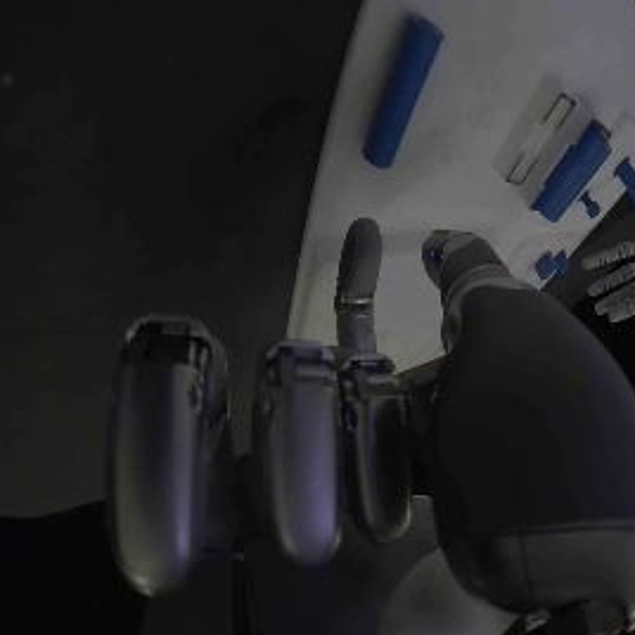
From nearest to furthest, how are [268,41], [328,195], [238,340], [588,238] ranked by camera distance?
[268,41] < [328,195] < [238,340] < [588,238]

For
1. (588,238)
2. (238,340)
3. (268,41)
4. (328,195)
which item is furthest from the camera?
(588,238)

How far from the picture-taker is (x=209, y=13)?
0.085 m

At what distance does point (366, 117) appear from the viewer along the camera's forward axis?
12.3 centimetres

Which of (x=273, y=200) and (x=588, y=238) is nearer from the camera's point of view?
(x=273, y=200)

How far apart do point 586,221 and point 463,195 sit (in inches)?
9.54

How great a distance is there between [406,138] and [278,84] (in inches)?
2.46

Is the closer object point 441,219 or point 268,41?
point 268,41

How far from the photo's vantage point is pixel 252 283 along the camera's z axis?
190 mm

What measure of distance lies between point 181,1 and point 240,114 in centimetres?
4.2

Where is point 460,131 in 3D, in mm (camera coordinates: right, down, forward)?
(69, -77, 140)

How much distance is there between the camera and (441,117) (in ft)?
0.429

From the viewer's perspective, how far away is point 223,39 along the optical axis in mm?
93

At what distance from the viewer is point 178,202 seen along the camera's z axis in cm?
13.6

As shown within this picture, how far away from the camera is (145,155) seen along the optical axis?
0.115 metres

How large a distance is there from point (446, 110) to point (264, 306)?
142mm

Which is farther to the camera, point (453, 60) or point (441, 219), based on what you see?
point (441, 219)

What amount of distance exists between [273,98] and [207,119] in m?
0.026

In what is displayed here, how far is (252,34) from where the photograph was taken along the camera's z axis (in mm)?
94

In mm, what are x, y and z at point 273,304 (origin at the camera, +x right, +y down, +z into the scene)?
(-29, -7, 212)

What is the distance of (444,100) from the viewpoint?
125 millimetres

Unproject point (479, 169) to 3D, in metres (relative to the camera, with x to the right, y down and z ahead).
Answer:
(0.092, -0.071, 0.164)
